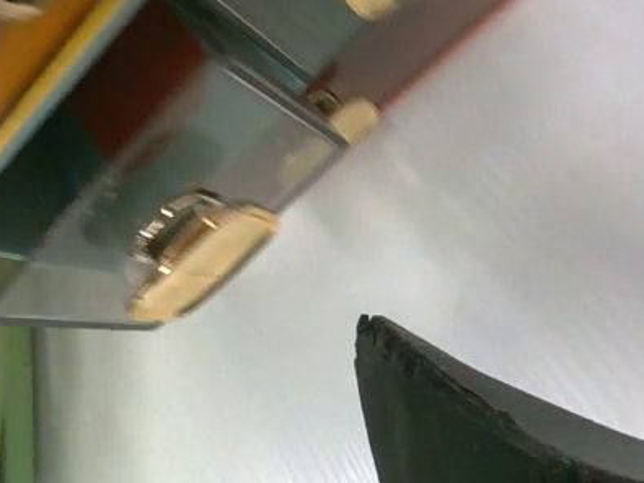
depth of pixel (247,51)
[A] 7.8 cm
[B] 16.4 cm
[B]
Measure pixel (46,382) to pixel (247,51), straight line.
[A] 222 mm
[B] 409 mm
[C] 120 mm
[A]
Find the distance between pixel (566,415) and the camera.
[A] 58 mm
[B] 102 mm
[B]
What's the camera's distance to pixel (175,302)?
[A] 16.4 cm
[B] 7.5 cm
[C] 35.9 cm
[A]
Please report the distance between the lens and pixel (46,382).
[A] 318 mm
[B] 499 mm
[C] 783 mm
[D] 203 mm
[A]
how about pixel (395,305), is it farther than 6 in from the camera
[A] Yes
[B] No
[A]
